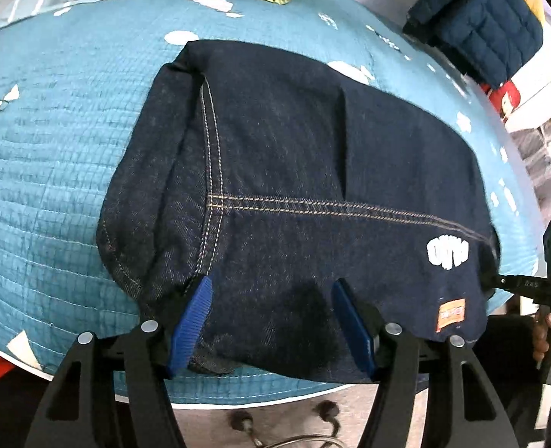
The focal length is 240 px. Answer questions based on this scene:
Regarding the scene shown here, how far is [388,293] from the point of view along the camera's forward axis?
0.147 meters

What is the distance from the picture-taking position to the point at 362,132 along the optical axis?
170 mm

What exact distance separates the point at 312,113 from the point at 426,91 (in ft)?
1.618

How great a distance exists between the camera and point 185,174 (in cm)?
12.9

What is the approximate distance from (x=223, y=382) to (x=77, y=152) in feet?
0.617

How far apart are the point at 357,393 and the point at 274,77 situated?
789mm

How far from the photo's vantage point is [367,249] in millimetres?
149

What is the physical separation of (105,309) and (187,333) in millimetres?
72

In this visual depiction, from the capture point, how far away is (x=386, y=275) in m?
0.150

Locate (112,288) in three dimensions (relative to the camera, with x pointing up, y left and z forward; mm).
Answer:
(-38, 94, 108)

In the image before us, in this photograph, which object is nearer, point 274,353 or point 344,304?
point 344,304

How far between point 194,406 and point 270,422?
20.69 inches

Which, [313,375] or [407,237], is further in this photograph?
[407,237]

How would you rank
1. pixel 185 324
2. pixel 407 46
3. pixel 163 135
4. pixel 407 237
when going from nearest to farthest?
pixel 185 324, pixel 163 135, pixel 407 237, pixel 407 46

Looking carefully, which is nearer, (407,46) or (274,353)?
(274,353)

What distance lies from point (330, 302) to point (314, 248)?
0.110 ft

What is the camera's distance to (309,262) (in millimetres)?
134

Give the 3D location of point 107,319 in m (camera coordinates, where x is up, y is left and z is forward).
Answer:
(-0.055, 0.096, 0.101)

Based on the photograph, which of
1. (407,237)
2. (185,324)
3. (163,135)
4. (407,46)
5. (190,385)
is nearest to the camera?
(185,324)

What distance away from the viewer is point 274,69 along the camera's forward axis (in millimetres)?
161

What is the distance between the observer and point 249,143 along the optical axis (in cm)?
14.0

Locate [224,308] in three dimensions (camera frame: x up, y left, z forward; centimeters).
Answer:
(-4.4, 2.7, 11.6)

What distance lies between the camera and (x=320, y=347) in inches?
4.80
